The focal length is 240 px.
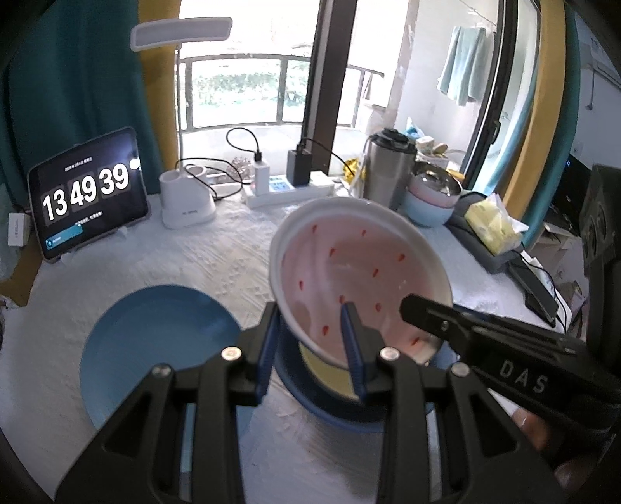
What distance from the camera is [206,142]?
1.61 meters

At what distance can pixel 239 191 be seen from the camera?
462mm

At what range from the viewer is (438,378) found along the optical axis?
65mm

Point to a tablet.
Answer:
(89, 194)

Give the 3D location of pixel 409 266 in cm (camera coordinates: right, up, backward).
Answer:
(7.6, -1.2, -16.8)

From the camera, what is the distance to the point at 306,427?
0.18 m

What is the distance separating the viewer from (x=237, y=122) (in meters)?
1.73

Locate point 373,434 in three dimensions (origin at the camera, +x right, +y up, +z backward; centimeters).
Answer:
(6.4, -18.2, -17.7)

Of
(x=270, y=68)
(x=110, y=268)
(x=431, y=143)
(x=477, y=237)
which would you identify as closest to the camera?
(x=110, y=268)

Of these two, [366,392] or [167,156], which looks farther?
[167,156]

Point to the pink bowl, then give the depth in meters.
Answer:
(360, 287), 0.180 meters

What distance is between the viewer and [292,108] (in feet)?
5.93

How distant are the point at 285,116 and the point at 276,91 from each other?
257mm

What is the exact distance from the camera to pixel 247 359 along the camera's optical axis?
0.08 meters

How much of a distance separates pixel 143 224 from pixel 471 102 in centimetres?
208.4

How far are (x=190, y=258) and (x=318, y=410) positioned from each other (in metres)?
0.28

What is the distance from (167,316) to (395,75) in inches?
95.46

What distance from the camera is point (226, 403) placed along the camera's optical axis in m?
0.06

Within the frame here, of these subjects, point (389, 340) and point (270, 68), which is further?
point (270, 68)
